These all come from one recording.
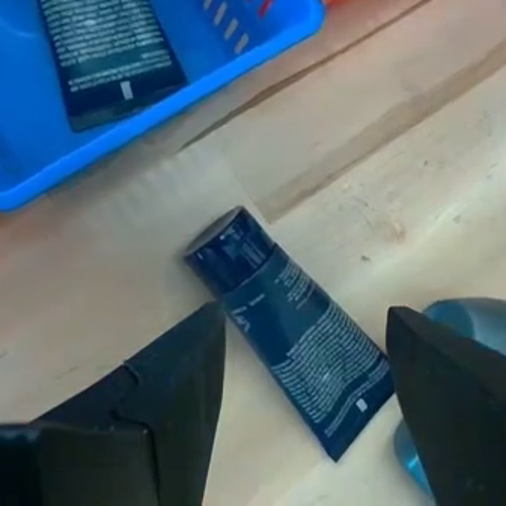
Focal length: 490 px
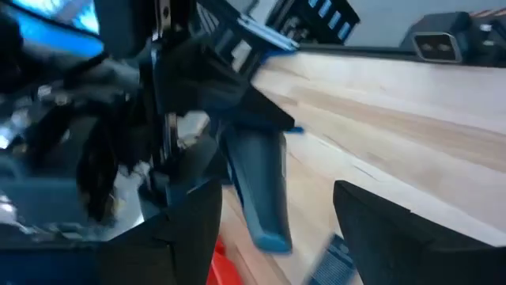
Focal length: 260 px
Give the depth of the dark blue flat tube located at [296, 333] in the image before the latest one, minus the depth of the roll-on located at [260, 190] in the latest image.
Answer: 4.0 cm.
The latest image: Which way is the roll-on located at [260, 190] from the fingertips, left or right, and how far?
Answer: Left: 0.7 cm.
